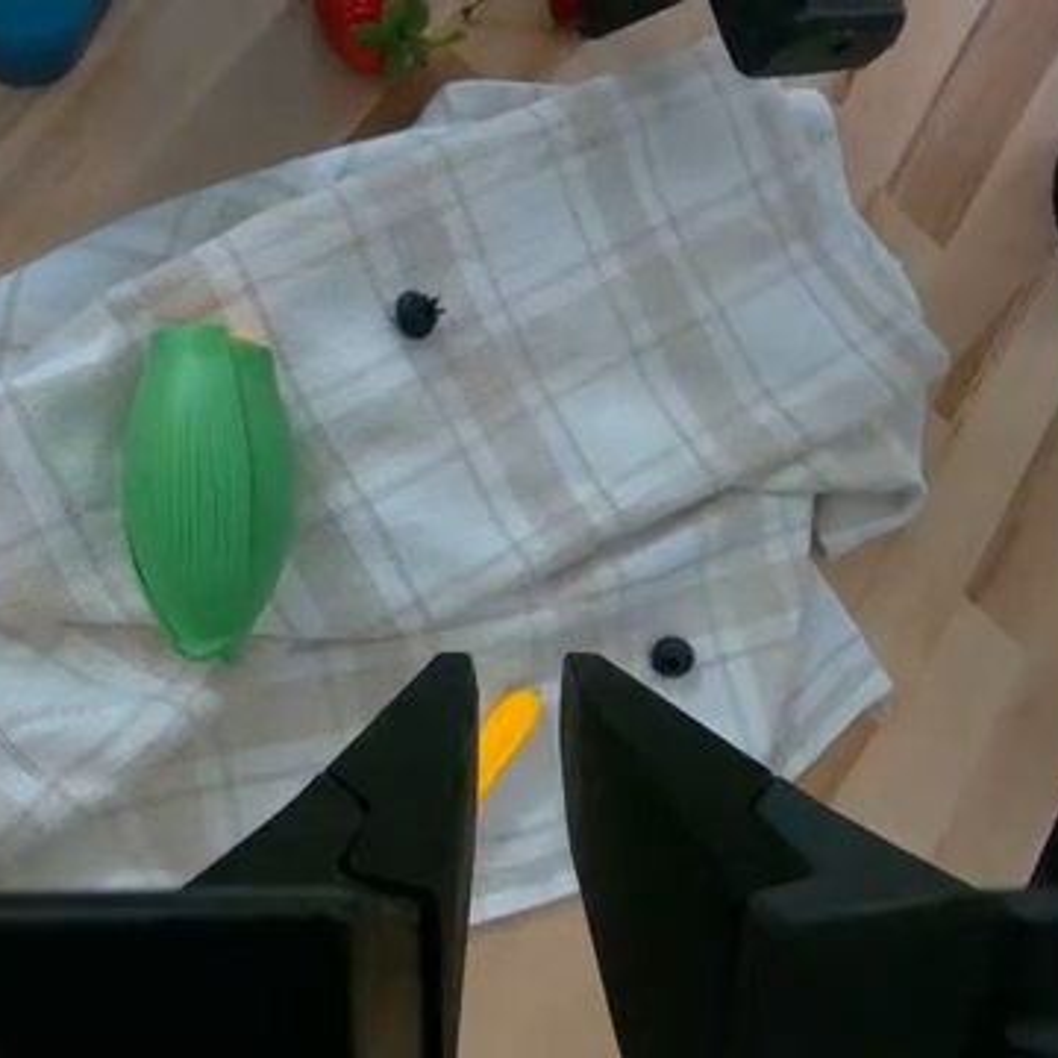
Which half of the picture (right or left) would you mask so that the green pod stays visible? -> right
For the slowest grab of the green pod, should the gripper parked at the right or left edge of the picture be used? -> right
